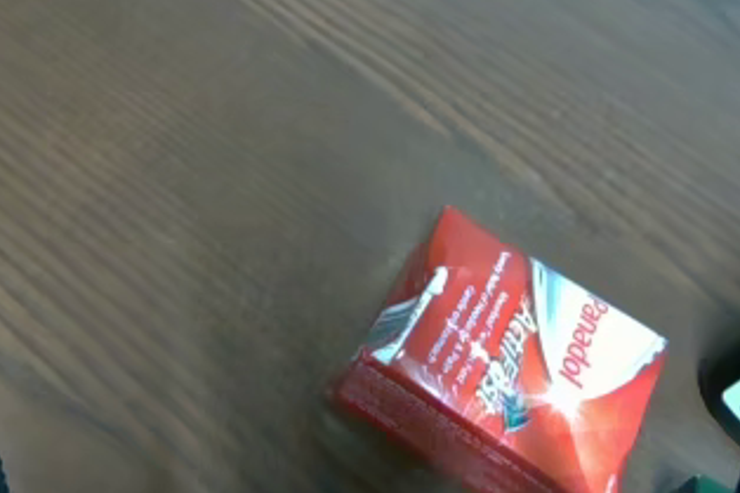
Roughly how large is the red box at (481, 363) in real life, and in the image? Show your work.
Physical span ≈ 8.1 cm
Edges: (386, 304), (627, 453)
Span in pixels = √((627 - 386)² + (453 - 304)²) = 283 px
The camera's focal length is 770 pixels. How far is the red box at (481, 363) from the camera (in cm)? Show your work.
Depth = focal length · physical span / span in pixels = 770 · 8.1 / 283 = 22.0 cm
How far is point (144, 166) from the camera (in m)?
0.270
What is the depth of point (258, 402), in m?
0.228
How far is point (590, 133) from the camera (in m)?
0.356
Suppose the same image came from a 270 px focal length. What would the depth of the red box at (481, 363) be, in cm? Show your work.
Depth = focal length · physical span / span in pixels = 270 · 8.1 / 283 = 7.7 cm
